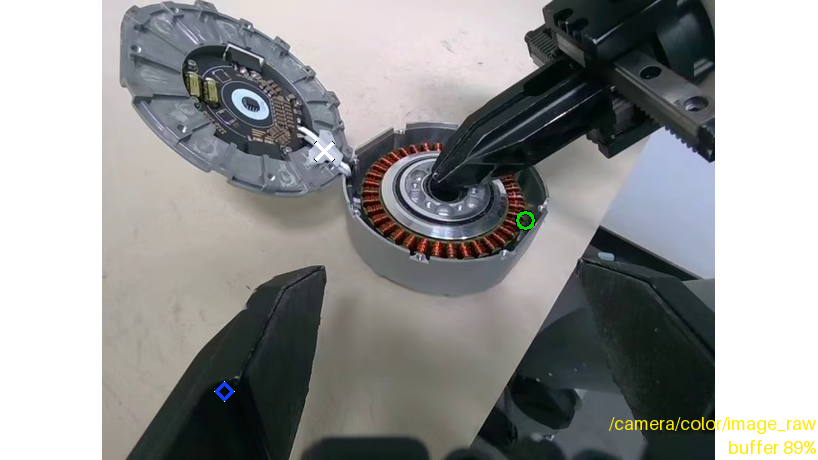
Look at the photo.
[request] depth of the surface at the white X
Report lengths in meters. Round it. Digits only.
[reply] 0.15
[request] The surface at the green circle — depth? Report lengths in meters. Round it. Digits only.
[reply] 0.16
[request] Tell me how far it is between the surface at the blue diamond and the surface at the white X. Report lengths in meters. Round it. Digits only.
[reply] 0.11
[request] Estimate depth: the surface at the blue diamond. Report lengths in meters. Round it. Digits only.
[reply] 0.06
